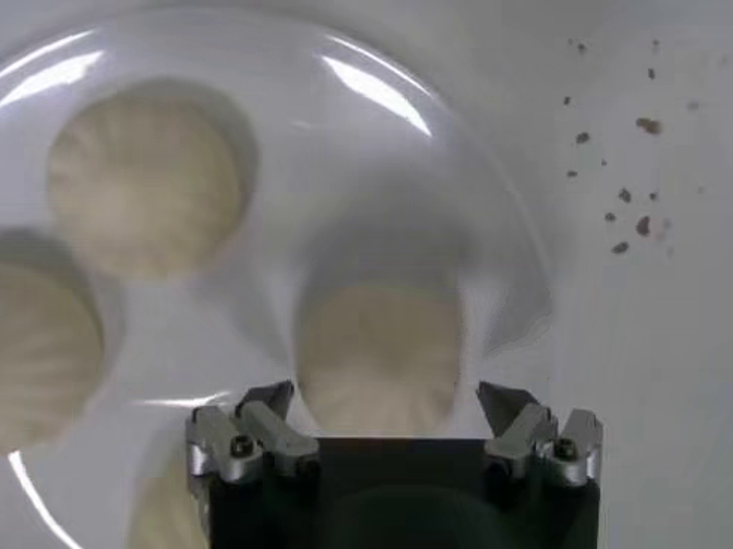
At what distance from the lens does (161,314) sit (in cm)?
23.8

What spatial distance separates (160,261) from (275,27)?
0.383ft

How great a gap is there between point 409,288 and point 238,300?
86 mm

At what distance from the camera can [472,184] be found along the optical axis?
0.810 ft

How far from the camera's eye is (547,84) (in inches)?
10.60

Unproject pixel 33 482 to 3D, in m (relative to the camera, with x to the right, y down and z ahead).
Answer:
(-0.158, 0.099, 0.230)

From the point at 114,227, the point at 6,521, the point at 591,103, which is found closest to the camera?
the point at 114,227

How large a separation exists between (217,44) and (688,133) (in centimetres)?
25.8

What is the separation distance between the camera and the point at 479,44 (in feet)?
0.867

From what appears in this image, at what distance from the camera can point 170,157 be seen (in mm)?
207

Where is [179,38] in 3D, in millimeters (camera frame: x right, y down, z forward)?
(-83, -105, 219)

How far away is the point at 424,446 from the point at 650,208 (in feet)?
0.674

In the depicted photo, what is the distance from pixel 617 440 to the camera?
0.277 m

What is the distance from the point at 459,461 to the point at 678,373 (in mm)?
196

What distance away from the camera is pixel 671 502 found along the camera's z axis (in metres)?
0.282

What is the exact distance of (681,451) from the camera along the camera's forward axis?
28.2 centimetres

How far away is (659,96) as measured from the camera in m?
0.278

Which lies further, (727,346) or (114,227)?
(727,346)

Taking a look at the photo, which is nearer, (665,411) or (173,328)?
(173,328)

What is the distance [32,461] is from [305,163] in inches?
7.59

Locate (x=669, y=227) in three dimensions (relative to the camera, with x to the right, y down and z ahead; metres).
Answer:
(0.171, -0.027, 0.280)

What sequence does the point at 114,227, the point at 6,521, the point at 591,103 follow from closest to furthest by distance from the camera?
the point at 114,227 → the point at 6,521 → the point at 591,103

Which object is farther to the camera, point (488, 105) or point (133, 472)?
point (488, 105)
